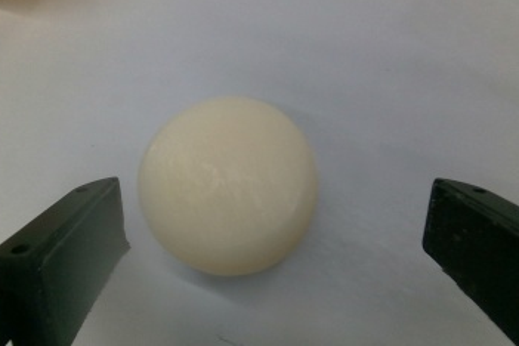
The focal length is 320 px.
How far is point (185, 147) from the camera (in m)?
0.116
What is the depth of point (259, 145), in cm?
11.4
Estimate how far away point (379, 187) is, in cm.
14.2
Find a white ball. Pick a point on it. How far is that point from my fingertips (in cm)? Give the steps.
Where the fingertips would meet: at (268, 187), depth ≈ 11.2 cm
White ball: at (226, 179), depth ≈ 11.0 cm
Ahead = object depth − fingertip depth = 11.0 − 11.2 = -0.2 cm
Right of the fingertips ≈ -1.4 cm
Down from the fingertips ≈ -0.3 cm
Total distance = √(ahead² + right² + down²) = √((-0.2)² + (-1.4)² + (-0.3)²) = 1.4 cm
